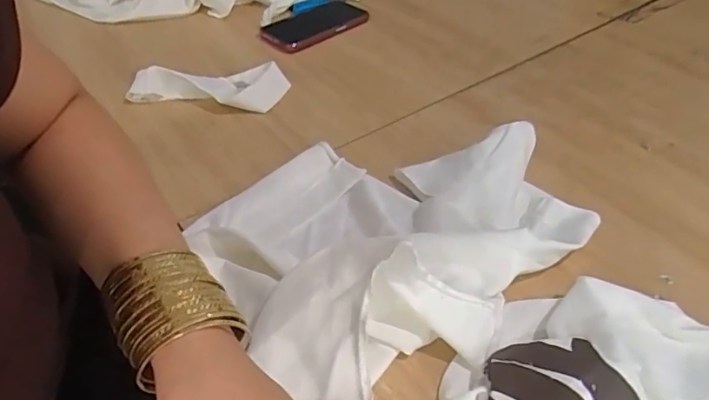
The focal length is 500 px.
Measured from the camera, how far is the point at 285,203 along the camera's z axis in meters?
0.479

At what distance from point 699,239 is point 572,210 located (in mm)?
124

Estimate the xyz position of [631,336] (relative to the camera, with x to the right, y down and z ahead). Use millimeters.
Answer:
(199, 99, 361)

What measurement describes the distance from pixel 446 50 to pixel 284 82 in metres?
0.274

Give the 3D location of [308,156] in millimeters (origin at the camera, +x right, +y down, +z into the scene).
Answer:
(-47, -44, 514)

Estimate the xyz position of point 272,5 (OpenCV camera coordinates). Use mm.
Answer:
(-130, -307, 793)

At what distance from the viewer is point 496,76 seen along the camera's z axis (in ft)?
2.169

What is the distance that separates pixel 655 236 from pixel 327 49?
0.476 metres

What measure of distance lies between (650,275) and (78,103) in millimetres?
469

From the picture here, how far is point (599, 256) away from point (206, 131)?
42.9cm

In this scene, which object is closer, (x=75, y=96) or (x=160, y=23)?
(x=75, y=96)

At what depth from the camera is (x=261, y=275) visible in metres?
0.385

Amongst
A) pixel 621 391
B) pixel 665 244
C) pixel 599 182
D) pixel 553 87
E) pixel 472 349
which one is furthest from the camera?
pixel 553 87

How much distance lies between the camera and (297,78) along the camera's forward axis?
0.661 meters

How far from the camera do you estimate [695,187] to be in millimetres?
518

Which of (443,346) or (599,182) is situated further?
(599,182)

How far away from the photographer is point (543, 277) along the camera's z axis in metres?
0.438

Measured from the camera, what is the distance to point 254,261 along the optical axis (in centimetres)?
39.3

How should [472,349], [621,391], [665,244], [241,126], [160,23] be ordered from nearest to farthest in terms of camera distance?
[621,391]
[472,349]
[665,244]
[241,126]
[160,23]

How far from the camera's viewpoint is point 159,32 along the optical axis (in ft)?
2.484

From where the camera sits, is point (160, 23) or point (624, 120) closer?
point (624, 120)

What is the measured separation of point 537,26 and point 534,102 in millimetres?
220

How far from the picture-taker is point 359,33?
755 millimetres
